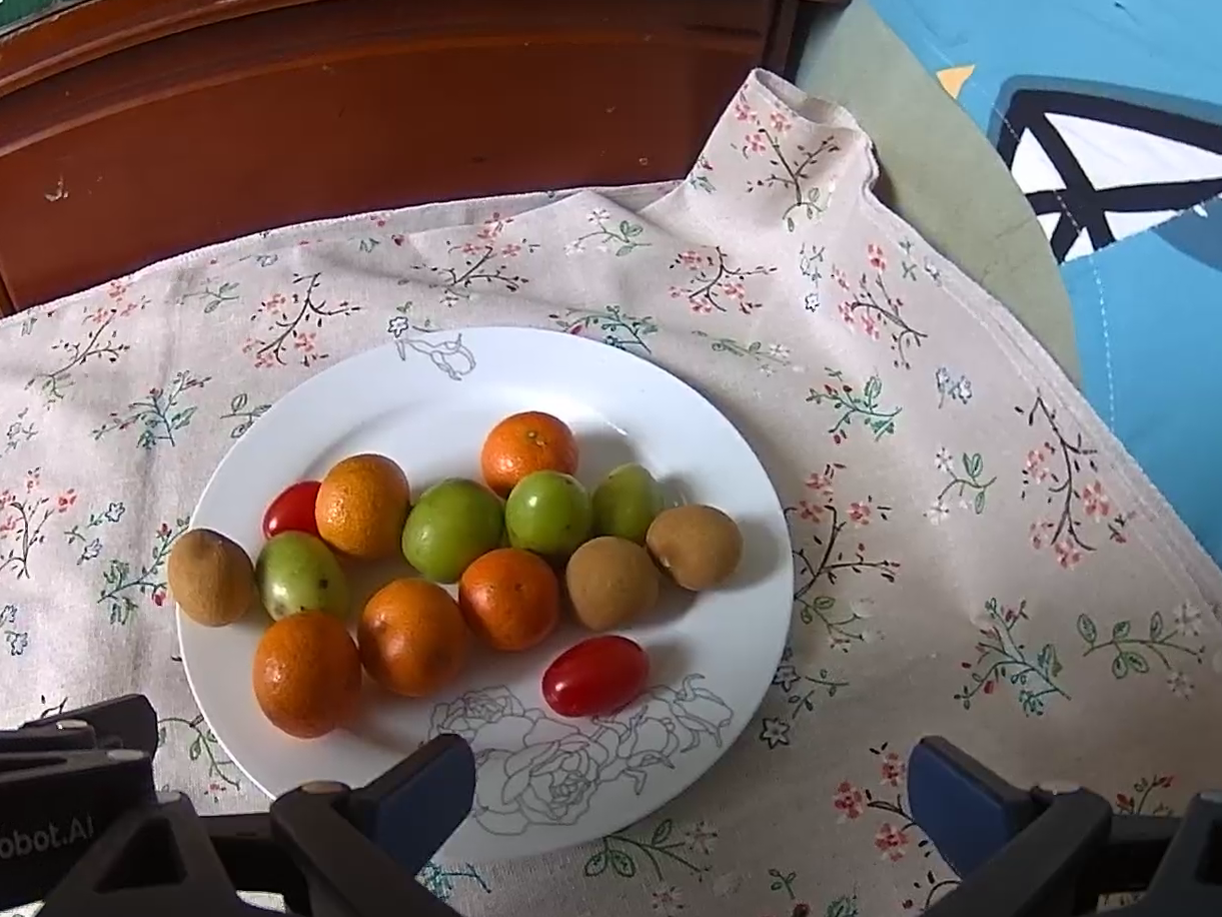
Operator: Shifting my gaze from the brown kiwi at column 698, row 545 to the orange at column 508, row 590 in this shot, do my eyes move right or left?
Robot: Left.
Operator: Would pulling the plate at column 419, row 400 to the right bring it closer to the centre of the photo?
Robot: Yes.
Operator: Which way would a fan aimed from the brown kiwi at the orange at column 508, row 590 push the air, left or right as seen by the camera?
Robot: Left.
